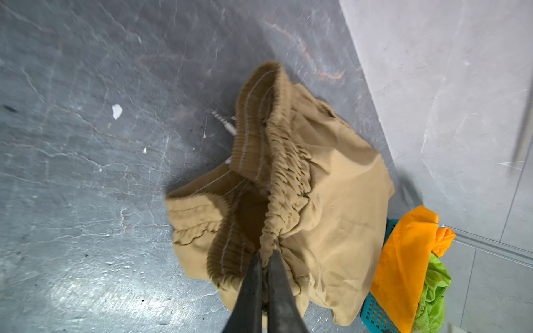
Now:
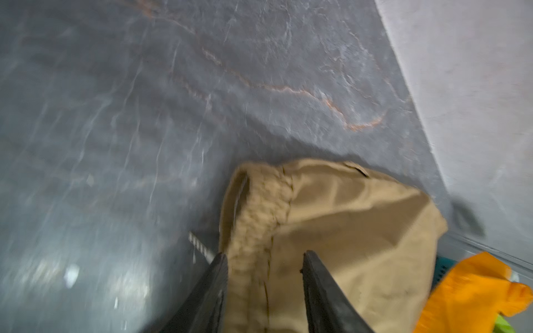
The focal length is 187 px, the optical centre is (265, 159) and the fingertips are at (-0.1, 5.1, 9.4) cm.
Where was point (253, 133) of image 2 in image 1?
[251, 50]
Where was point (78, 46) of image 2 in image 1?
out of view
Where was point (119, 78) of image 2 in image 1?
out of view
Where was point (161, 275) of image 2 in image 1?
[179, 140]
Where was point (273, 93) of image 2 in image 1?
[266, 25]
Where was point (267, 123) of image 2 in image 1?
[261, 46]
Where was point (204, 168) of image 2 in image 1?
[217, 63]
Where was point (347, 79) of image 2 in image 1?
[317, 35]
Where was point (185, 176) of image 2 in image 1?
[203, 63]
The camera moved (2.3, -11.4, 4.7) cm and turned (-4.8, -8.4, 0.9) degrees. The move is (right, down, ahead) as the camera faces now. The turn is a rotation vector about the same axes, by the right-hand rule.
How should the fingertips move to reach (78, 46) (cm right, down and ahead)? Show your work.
Same point in image 1: out of view, so can't triangulate
Depth by eye ≈ 9.7 cm
Right of the camera ≈ -9.8 cm
Down from the camera ≈ -5.5 cm
Offset = (right, down, depth) − fingertips = (-9.8, -5.5, 9.7) − (-0.1, 5.1, 9.4) = (-9.7, -10.6, 0.3) cm
Is that point where the fingertips would close? no
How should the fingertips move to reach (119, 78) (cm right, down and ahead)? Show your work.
Same point in image 1: out of view, so can't triangulate
Depth by eye ≈ 10.8 cm
Right of the camera ≈ -8.5 cm
Down from the camera ≈ -4.3 cm
Offset = (right, down, depth) − fingertips = (-8.5, -4.3, 10.8) − (-0.1, 5.1, 9.4) = (-8.4, -9.4, 1.4) cm
Is that point where the fingertips would close? no
